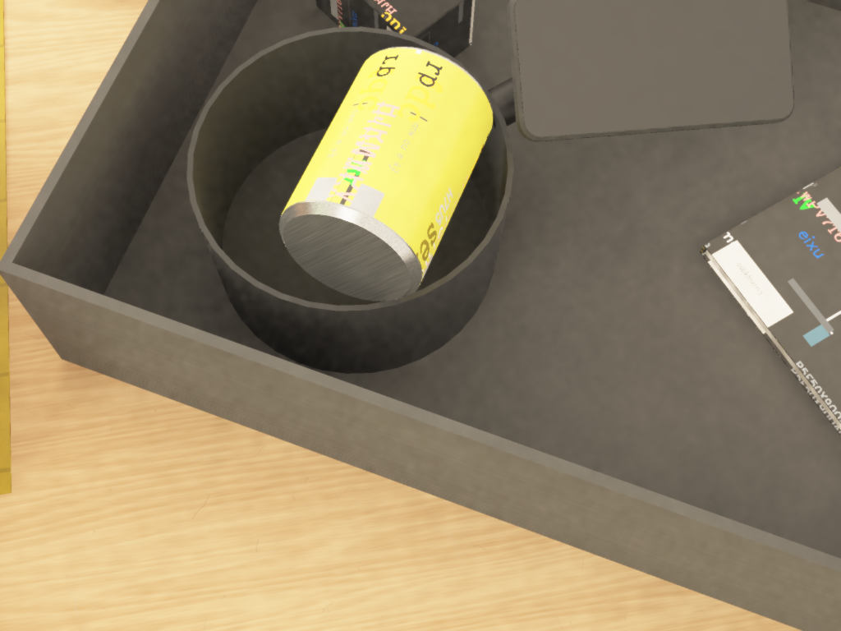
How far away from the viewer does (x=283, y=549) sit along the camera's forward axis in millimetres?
651

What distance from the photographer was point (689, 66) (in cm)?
63.9

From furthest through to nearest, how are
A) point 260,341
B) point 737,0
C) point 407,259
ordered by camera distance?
point 260,341, point 737,0, point 407,259

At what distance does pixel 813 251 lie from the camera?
2.324 ft

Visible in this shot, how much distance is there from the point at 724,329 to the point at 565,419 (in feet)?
0.358

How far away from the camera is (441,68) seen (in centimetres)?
59.4

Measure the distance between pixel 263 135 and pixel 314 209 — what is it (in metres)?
0.177

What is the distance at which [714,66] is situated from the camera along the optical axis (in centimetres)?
64.3

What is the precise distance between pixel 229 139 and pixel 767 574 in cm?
36.8

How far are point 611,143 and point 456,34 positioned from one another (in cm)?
11.7

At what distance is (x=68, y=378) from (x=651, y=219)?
1.157 feet

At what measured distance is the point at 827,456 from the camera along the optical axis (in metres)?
0.671

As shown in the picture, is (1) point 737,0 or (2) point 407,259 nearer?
(2) point 407,259

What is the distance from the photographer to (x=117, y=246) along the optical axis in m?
0.702

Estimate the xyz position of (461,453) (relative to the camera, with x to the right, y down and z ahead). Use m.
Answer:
(0.019, 0.066, 0.576)

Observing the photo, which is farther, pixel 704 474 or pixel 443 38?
pixel 443 38

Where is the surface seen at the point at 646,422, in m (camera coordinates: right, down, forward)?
(0.126, 0.060, 0.677)

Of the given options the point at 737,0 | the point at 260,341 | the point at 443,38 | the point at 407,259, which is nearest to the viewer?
the point at 407,259

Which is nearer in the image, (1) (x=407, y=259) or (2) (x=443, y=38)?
(1) (x=407, y=259)

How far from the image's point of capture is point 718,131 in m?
0.753

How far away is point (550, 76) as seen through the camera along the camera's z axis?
2.033 ft

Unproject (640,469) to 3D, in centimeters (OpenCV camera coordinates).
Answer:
(12.1, 8.5, 66.7)

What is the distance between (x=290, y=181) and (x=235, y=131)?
0.057 meters
